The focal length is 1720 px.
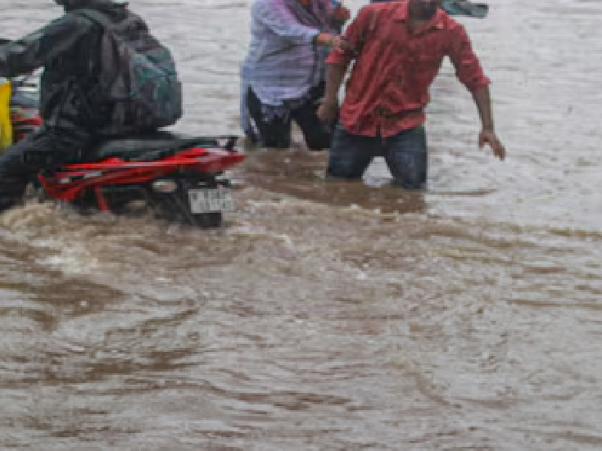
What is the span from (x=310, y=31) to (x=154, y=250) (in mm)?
2173

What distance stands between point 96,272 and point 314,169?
2.65 metres

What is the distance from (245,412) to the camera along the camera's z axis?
5.90 m

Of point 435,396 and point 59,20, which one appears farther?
point 59,20

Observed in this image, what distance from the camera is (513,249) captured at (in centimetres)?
852

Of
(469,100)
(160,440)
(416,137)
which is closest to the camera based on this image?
(160,440)

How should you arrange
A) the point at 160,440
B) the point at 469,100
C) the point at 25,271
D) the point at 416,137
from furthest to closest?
the point at 469,100 > the point at 416,137 > the point at 25,271 > the point at 160,440

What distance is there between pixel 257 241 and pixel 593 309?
177 cm

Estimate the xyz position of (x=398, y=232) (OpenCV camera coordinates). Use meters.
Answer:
(0.49, 0.03, 8.71)

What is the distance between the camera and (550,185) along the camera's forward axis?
10.2m

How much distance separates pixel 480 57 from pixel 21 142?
7.12 meters

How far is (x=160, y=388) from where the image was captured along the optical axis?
242 inches

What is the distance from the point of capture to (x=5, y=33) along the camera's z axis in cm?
1480

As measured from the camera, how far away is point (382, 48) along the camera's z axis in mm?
8961

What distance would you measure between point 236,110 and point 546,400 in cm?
625

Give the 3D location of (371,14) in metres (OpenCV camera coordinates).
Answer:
(0.36, -1.10, 8.92)

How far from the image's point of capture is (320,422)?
5815mm

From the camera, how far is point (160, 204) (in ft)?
27.8

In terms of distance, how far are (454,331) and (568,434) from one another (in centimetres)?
126

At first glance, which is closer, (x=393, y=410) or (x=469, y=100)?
(x=393, y=410)

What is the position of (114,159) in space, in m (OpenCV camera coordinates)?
(-0.90, -0.32, 8.41)

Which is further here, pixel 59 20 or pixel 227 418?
pixel 59 20

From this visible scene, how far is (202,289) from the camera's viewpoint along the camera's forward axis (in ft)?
24.7
